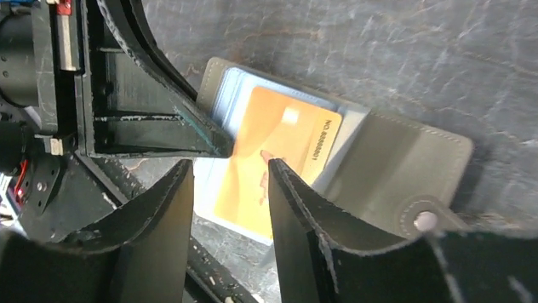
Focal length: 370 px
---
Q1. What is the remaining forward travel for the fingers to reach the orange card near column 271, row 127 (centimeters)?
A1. That'd be 5.5 centimetres.

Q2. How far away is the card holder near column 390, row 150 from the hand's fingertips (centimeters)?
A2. Approximately 9.7 centimetres.

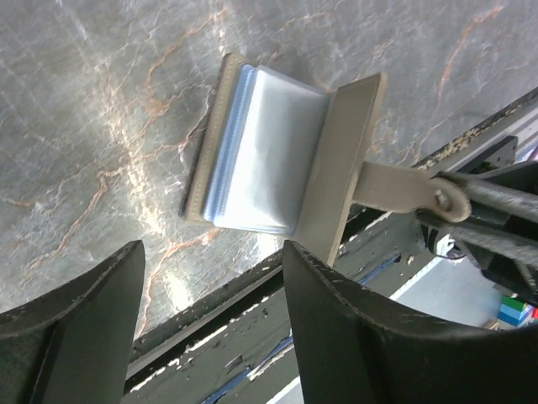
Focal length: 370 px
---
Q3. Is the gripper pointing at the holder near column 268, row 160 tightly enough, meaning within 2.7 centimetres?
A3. no

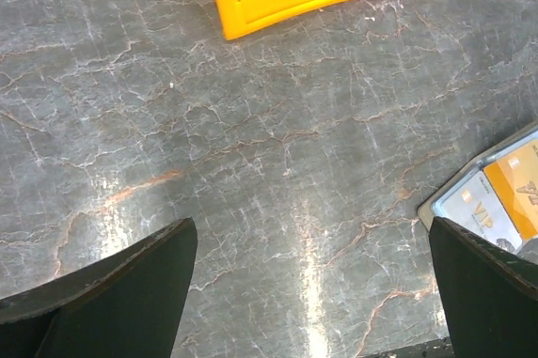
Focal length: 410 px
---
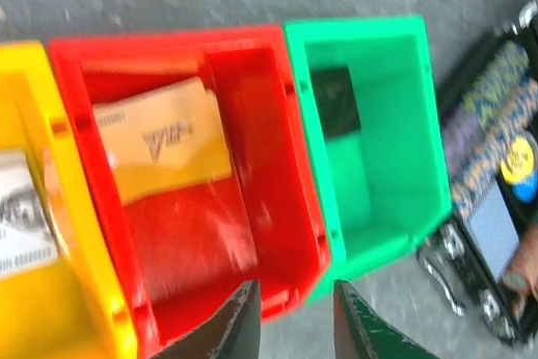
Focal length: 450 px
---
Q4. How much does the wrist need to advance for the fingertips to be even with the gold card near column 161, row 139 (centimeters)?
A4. Estimated 14.4 centimetres.

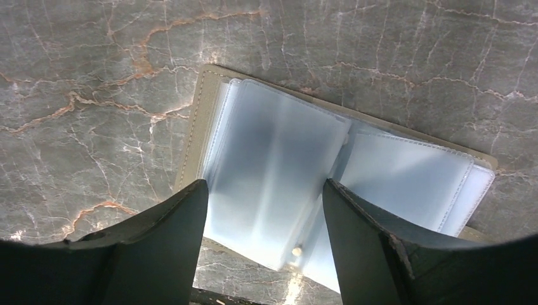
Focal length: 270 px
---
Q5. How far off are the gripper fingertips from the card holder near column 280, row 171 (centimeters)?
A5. Looks like 1.1 centimetres.

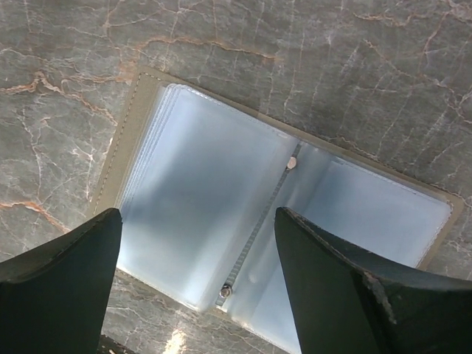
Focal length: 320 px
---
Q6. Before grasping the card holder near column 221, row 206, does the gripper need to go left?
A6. no

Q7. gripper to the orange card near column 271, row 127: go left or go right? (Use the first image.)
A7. Looks like right.

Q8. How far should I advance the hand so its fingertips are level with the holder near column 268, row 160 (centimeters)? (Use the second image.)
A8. About 9.0 centimetres, forward only.

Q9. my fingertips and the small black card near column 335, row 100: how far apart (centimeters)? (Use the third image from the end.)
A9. Looks like 23.8 centimetres.

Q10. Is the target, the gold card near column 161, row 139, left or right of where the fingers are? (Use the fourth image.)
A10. Left, no doubt.

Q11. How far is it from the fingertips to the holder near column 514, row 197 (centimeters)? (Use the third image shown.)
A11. I estimate 28.5 centimetres.

